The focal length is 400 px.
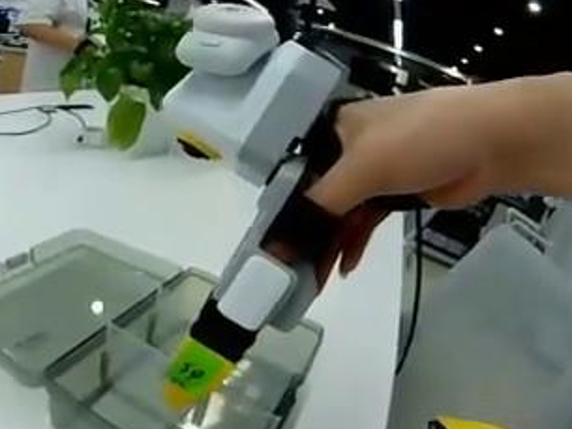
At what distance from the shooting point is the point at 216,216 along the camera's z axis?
0.527 m

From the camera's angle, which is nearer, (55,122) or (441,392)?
(441,392)

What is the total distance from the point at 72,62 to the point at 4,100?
0.533m

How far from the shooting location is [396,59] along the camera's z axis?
502.3 cm

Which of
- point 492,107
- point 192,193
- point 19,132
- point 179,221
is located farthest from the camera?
point 19,132

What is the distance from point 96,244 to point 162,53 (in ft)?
1.384

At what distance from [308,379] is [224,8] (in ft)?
0.855

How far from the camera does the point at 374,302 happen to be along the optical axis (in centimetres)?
44.7

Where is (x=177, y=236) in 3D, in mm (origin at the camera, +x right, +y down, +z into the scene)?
(-123, 25, 437)

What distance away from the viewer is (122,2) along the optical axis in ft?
2.028

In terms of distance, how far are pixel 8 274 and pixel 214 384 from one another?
0.190 metres

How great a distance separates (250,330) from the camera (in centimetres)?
16.2

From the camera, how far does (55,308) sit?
0.229m

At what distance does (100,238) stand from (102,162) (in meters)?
0.334

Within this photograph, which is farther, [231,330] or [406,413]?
[406,413]

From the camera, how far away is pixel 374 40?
5.133 meters

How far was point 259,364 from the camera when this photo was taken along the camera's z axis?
0.284 m

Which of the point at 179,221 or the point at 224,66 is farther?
the point at 179,221

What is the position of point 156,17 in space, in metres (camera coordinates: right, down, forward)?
(-0.214, -0.363, 0.626)

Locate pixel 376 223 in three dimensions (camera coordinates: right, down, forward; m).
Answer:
(0.052, 0.005, 0.224)

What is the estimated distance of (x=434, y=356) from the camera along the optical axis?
33.9 cm

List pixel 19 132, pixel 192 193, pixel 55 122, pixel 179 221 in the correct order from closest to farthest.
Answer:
pixel 179 221
pixel 192 193
pixel 19 132
pixel 55 122

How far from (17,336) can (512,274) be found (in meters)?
0.407
